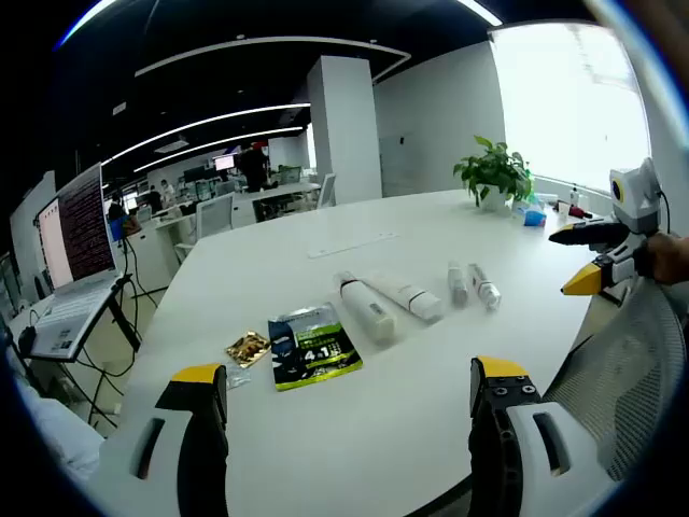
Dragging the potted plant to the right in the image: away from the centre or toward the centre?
Away from the centre
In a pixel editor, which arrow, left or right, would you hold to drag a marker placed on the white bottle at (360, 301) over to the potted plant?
Right
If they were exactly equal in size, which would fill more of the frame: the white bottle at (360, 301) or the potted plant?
The white bottle
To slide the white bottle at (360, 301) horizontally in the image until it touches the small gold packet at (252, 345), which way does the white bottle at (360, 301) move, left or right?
Left
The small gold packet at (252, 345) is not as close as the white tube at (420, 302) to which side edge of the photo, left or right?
Right
